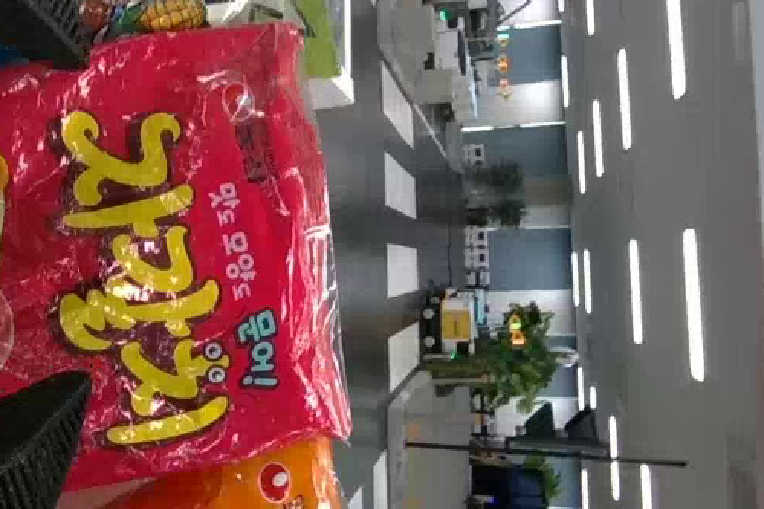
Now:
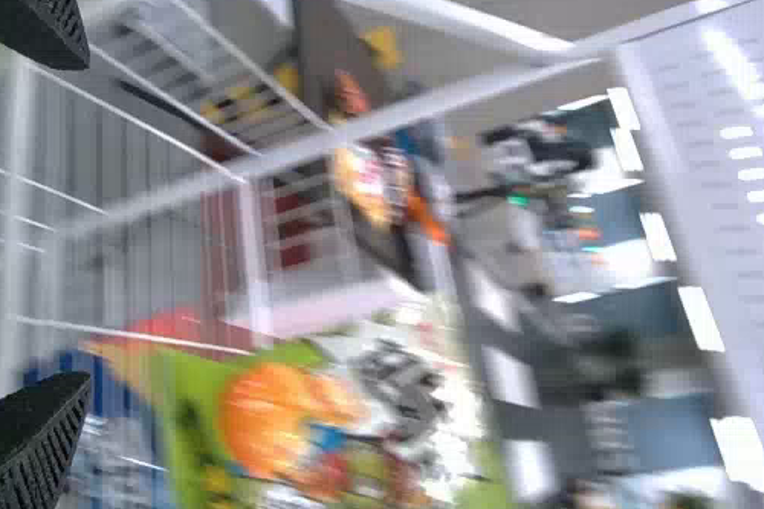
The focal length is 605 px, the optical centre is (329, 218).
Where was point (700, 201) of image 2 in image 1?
out of view
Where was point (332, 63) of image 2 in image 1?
out of view
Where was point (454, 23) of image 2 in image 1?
out of view
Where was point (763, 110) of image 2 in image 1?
out of view
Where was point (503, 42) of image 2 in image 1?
out of view
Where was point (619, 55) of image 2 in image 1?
out of view
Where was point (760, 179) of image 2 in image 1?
out of view
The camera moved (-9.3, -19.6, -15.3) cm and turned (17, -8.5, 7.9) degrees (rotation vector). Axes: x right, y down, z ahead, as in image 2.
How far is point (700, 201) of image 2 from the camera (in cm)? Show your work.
Same point in image 1: out of view, so can't triangulate
Estimated depth ~ 41.4 cm
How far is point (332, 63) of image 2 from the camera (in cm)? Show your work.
Same point in image 1: out of view, so can't triangulate
Estimated depth ~ 156.2 cm
